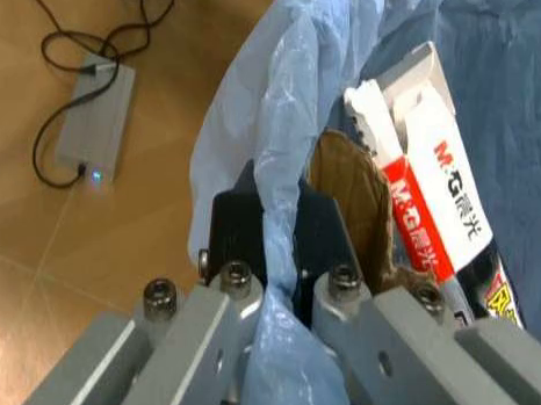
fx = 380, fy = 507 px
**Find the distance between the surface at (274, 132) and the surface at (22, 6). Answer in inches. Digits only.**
45.8

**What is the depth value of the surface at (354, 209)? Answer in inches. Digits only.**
5.6

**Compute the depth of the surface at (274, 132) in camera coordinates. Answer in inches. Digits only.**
4.0

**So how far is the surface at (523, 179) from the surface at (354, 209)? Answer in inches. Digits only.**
4.0

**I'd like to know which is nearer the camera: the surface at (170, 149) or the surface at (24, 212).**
surface at (24, 212)

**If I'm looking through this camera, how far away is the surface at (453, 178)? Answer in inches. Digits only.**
5.5

